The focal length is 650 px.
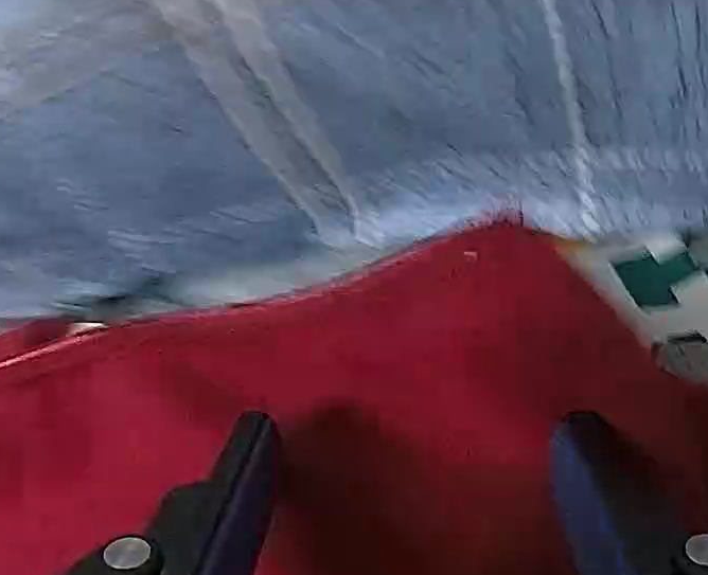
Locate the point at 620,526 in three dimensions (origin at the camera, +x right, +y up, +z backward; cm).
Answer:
(3.5, -3.2, -7.7)

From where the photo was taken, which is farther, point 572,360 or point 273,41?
point 273,41

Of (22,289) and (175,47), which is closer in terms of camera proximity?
(175,47)

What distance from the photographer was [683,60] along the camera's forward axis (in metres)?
0.133

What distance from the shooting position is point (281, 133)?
0.577 feet

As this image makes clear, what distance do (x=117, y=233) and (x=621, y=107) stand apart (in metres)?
0.167

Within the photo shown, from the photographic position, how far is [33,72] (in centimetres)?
16.7

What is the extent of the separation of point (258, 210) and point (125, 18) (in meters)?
0.075

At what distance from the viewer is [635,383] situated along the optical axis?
0.119 metres

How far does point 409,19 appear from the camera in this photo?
142 millimetres

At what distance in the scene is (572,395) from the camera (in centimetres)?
11.9

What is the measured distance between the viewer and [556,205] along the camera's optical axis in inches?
7.01

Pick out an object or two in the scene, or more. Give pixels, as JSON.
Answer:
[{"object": "red cloth", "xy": [397, 378]}]

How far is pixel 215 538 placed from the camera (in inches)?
3.27

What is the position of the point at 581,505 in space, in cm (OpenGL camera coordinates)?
(3.4, -3.3, -9.1)

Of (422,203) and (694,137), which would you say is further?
(422,203)

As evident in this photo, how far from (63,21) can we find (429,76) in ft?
0.332

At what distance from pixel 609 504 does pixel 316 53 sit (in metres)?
0.121
